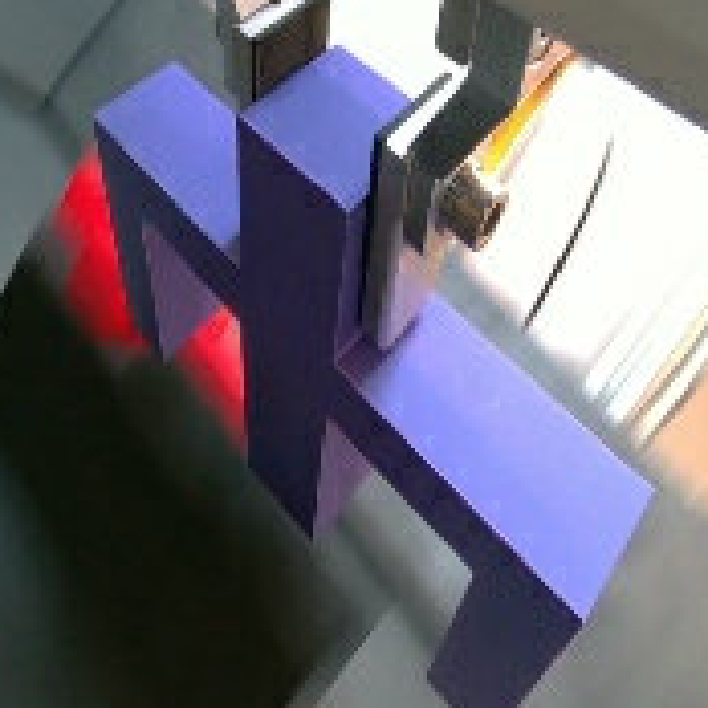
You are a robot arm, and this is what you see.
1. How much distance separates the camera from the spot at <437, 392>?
~14.1 cm
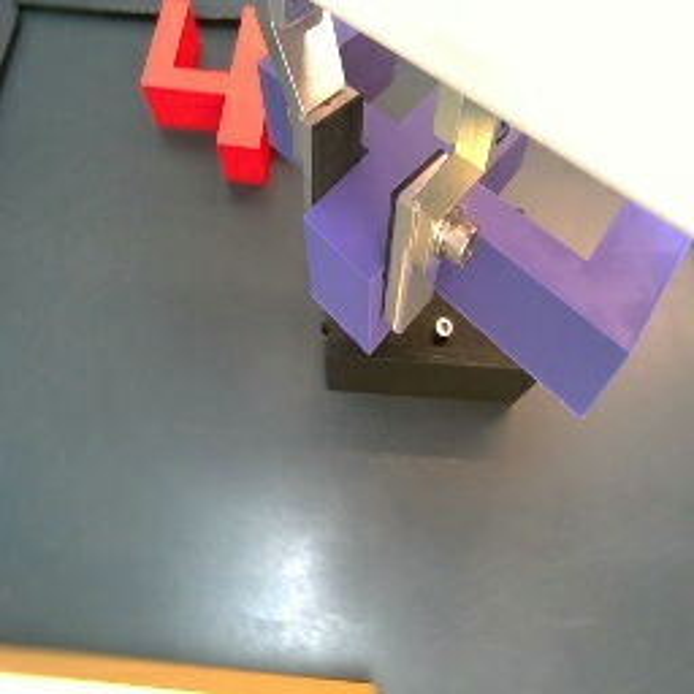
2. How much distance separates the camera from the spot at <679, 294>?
~29.3 cm
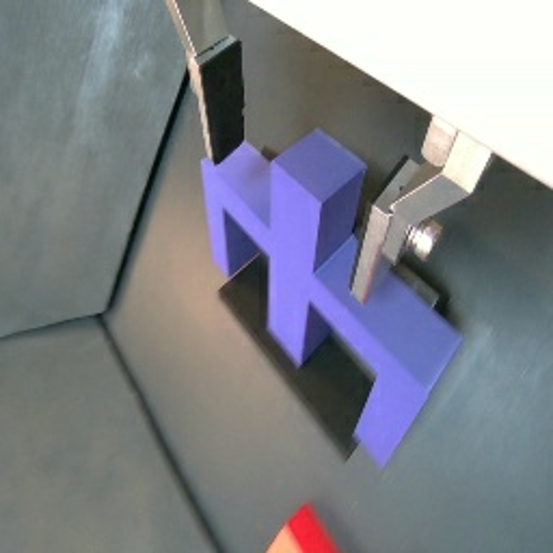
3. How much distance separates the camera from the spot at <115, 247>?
~35.2 cm
